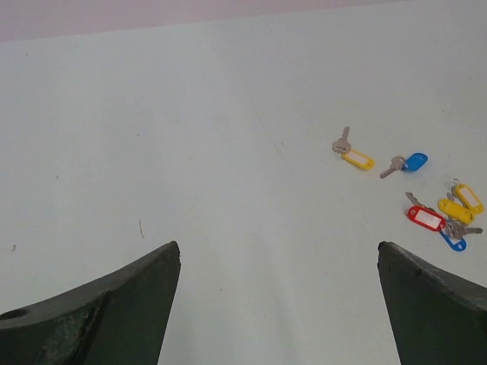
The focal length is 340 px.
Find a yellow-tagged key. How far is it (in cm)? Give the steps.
Pixel: (449, 208)
Opposite edges: (438, 202), (473, 219)
Size in pixels = sqrt((473 - 438)^2 + (219 - 202)^2) = 39 px
Physical size ≈ 4.9 cm
Distance from the camera = focal length * physical size / size in pixels = 340 * 4.9 / 39 = 42.7 cm
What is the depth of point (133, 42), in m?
0.551
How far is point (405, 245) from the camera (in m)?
0.424
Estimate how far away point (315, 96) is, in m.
0.532
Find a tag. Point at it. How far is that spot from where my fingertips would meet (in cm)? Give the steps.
Where the fingertips would meet: pixel (277, 251), depth ≈ 14.9 cm
Tag: pixel (356, 158), depth ≈ 47.2 cm
Forward = object depth - fingertip depth = 47.2 - 14.9 = 32.3 cm
Right of the fingertips ≈ 10.7 cm
Down from the fingertips ≈ -9.1 cm
Total distance = sqrt(forward^2 + right^2 + down^2) = sqrt(32.3^2 + 10.7^2 + (-9.1)^2) = 35.2 cm
